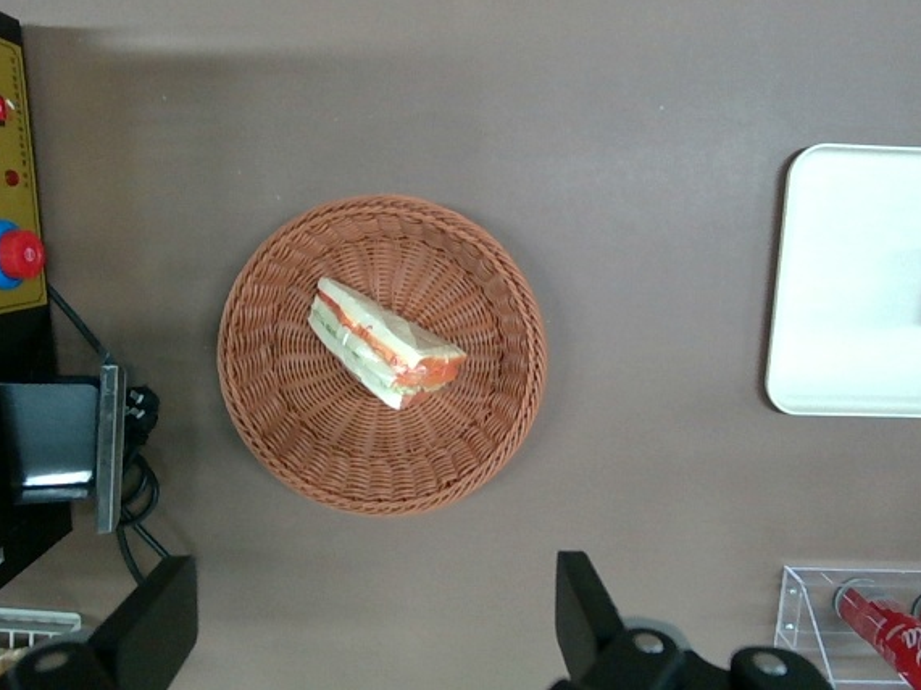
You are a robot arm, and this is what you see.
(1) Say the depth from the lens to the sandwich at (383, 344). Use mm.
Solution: Depth: 506 mm.
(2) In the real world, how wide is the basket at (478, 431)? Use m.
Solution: My estimate is 0.295 m.
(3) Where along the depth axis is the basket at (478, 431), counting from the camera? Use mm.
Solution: Depth: 597 mm.
